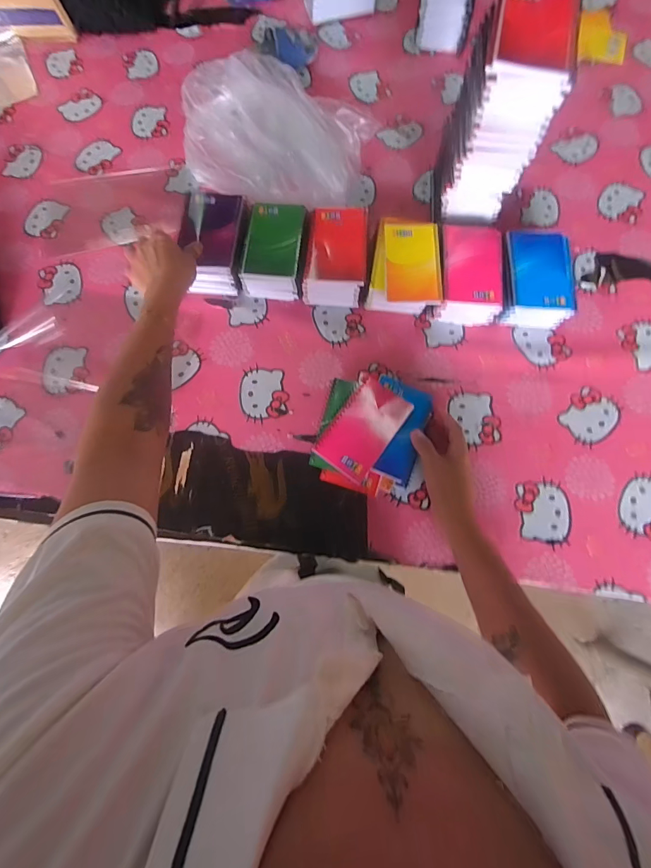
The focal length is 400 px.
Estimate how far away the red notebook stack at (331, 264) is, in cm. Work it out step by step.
Edges: (337, 208), (334, 308)
Real size ≈ 15.8 cm
Size in the image = sqrt((337 - 334)^2 + (308 - 208)^2) = 100 px
Distance = focal length * real size / size in the image = 400 * 15.8 / 100 = 63.2 cm
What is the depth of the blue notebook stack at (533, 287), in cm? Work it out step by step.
Edges: (538, 231), (538, 330)
Real size ≈ 15.3 cm
Size in the image = 330 - 231 = 99 px
Distance = focal length * real size / size in the image = 400 * 15.3 / 99 = 61.8 cm
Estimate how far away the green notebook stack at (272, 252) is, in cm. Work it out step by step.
Edges: (275, 204), (267, 300)
Real size ≈ 15.3 cm
Size in the image = sqrt((275 - 267)^2 + (300 - 204)^2) = 96 px
Distance = focal length * real size / size in the image = 400 * 15.3 / 96 = 63.8 cm
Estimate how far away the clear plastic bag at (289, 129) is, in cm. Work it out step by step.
Edges: (183, 129), (373, 129)
Real size ≈ 32.8 cm
Size in the image = 373 - 183 = 190 px
Distance = focal length * real size / size in the image = 400 * 32.8 / 190 = 69.1 cm
